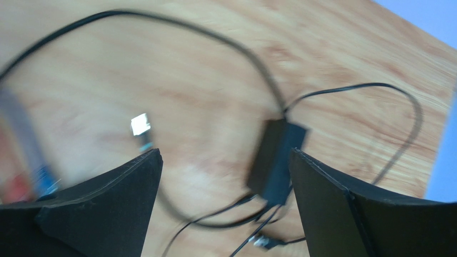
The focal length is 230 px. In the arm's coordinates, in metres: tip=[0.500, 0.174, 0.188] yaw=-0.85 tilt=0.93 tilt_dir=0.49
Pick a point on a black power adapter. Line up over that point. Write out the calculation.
Black power adapter: at (269, 177)
Where the gripper would land: (190, 141)
Error right in the picture ≈ 0.091 m
Error up in the picture ≈ -0.044 m
Picture right, in the arm's axes = (cos(yaw), sin(yaw)) = (cos(-0.85), sin(-0.85)) = (0.660, -0.751)
Picture up, in the arm's axes = (-sin(yaw), cos(yaw)) = (0.751, 0.660)
Move = error right * picture right + error up * picture up = 0.091 * (0.660, -0.751) + (-0.044) * (0.751, 0.660) = (0.027, -0.097) m
Target = tip + move = (0.500, 0.174) + (0.027, -0.097) = (0.527, 0.077) m
Length of the move = sqrt(0.027^2 + (-0.097)^2) = 0.101 m
Lined up to begin with (within 0.02 m)? 0.101 >= 0.02, so no
